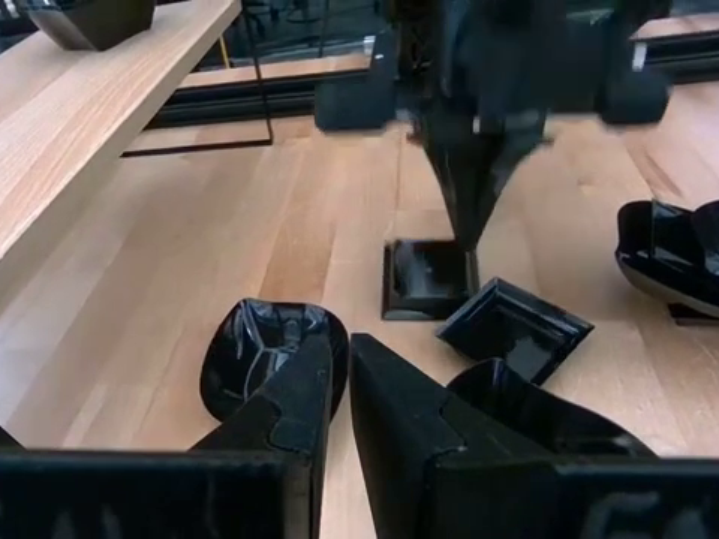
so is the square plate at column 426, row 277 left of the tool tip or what no
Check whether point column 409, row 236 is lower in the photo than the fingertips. no
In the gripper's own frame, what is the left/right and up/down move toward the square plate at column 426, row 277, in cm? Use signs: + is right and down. [7.7, 5.8]
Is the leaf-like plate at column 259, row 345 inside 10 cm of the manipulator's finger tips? no
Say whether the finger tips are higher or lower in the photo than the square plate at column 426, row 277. lower
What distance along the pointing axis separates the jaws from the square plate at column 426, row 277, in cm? 20.9
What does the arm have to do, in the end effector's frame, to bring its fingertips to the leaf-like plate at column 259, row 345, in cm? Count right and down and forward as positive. [-3.1, 8.2, 15.9]
